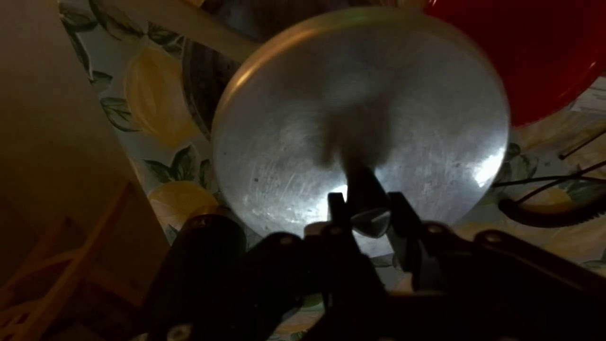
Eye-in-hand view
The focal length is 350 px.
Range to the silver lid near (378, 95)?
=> around 14.9 centimetres
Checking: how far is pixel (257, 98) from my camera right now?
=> around 14.9 centimetres
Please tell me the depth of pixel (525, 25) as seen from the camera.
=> around 27.4 centimetres
